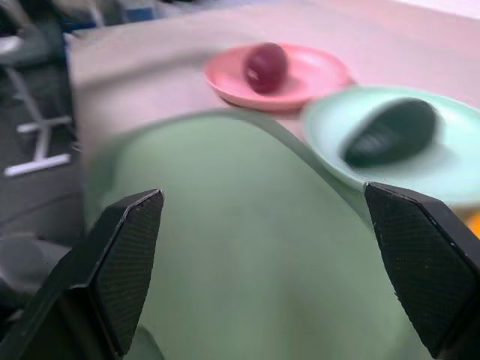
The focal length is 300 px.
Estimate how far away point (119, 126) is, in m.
0.344
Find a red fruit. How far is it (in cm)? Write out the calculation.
Pixel: (265, 67)
Opposite edges: (265, 43), (265, 93)
Apparent size = 93 - 43 = 50 px
Real size ~ 6.2 cm
Depth = focal length * real size / apparent size = 300 * 6.2 / 50 = 37.2 cm
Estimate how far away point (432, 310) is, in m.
0.068
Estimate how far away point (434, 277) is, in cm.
6.7
